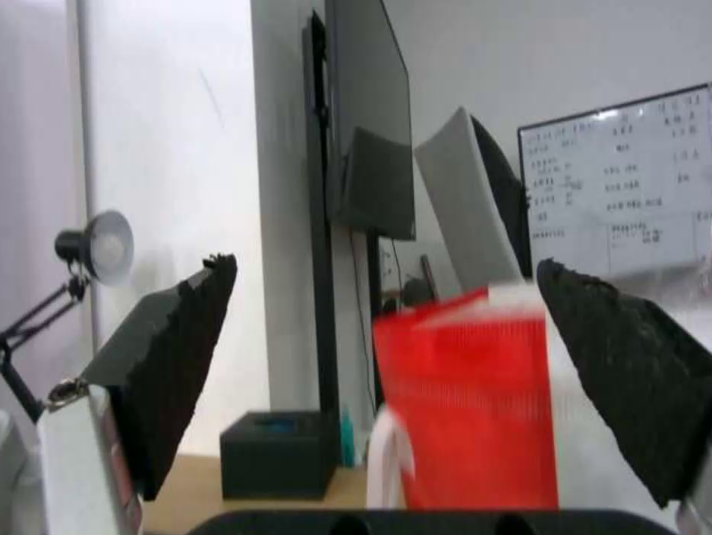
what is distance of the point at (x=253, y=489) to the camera 69.5 centimetres.
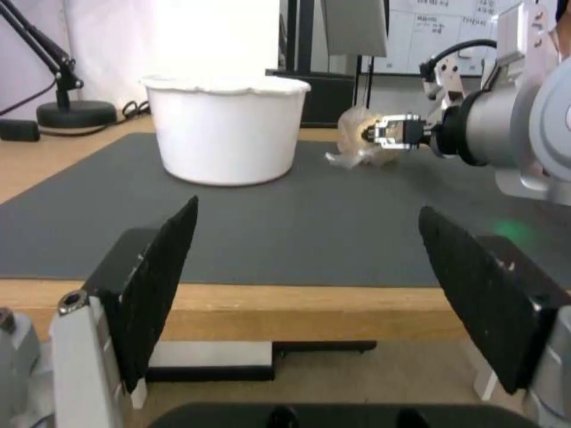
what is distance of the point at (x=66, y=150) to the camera 47.3 centimetres.
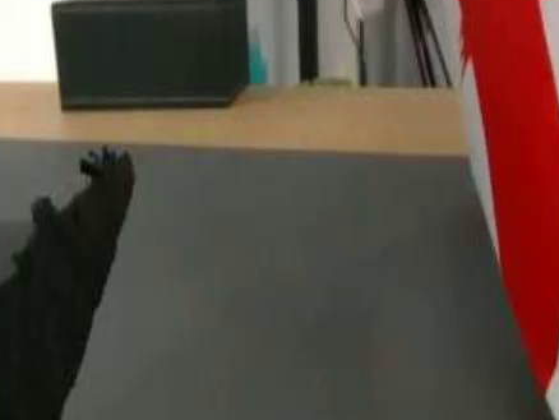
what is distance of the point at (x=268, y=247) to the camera 44.1 centimetres.
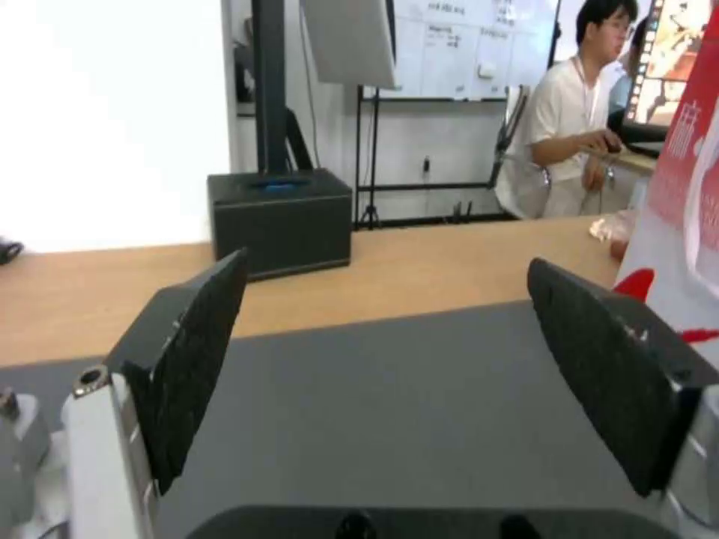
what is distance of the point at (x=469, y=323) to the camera 47.4 centimetres.
